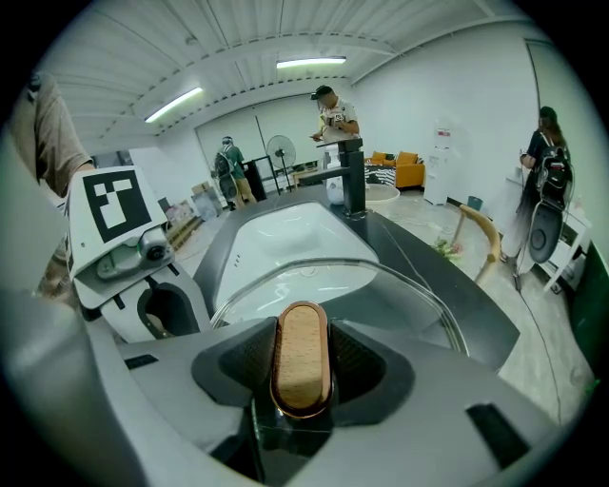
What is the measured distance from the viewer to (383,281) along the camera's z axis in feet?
0.59

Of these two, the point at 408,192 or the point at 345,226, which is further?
the point at 408,192

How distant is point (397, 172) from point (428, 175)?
545 millimetres

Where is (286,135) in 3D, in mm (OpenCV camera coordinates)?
(-461, -2964, 3190)

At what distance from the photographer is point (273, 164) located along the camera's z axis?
285.6 centimetres

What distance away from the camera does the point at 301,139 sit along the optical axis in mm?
3282

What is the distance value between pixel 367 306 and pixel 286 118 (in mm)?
4440

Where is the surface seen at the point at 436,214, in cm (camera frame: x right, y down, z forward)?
(185.8, -47.6, 157.5)

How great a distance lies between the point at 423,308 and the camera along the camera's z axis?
5.24 inches

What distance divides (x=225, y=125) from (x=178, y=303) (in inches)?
180.05

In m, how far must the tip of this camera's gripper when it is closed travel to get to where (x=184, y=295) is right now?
0.12

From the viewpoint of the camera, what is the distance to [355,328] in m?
0.07

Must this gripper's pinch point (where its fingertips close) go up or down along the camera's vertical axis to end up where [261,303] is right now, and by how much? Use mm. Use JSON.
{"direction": "down", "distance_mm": 27}

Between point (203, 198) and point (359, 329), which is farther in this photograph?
point (203, 198)

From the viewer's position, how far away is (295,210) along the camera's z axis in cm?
53.0

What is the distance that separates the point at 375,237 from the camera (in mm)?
265

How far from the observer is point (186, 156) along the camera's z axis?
2.77 metres

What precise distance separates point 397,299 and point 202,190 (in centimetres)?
437.8

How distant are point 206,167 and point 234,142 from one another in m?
0.99

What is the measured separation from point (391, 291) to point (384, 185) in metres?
1.68

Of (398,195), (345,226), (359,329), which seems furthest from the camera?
(398,195)

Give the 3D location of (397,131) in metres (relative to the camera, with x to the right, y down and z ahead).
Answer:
(1.915, -2.407, 2.166)

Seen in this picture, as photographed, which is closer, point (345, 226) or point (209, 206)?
point (345, 226)

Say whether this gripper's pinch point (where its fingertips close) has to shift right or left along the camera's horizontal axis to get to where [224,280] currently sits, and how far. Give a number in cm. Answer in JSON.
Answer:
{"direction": "left", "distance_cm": 16.0}

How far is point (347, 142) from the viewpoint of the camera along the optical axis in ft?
0.82

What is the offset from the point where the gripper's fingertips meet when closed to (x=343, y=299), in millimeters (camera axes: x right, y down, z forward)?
(58, 13, 70)

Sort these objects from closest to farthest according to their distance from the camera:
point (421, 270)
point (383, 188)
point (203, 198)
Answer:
point (421, 270) < point (383, 188) < point (203, 198)
